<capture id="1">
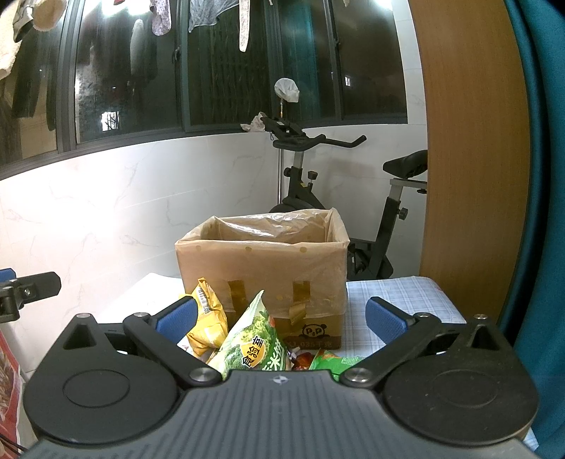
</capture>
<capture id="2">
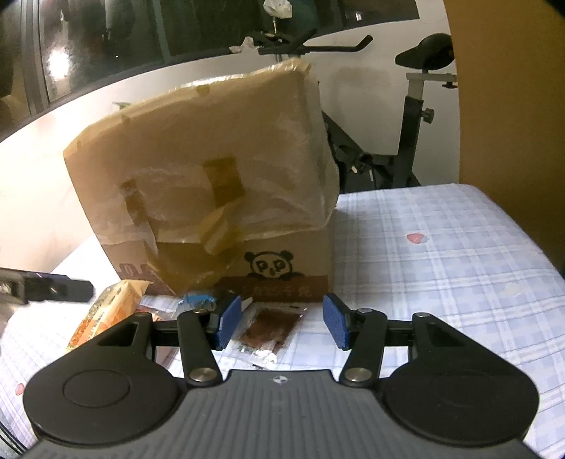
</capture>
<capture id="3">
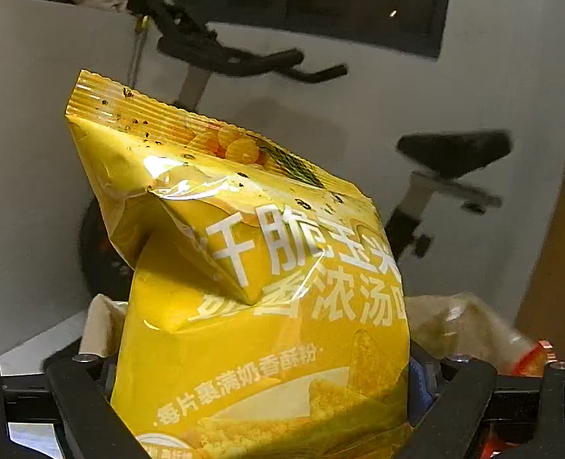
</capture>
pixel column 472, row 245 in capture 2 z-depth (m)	0.3
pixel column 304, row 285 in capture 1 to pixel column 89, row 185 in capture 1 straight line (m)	1.2
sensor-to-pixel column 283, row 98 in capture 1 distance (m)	1.7
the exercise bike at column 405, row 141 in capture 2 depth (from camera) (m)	0.9
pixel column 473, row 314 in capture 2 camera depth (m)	0.2
